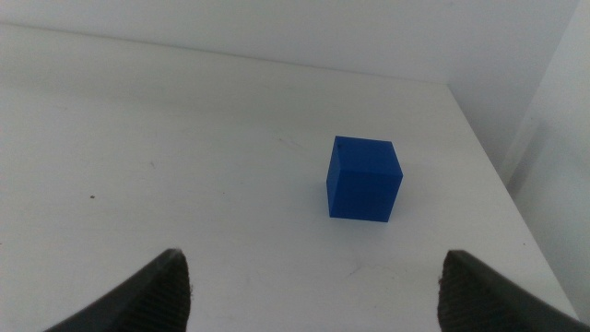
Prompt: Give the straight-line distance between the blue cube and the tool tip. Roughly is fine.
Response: 9 inches

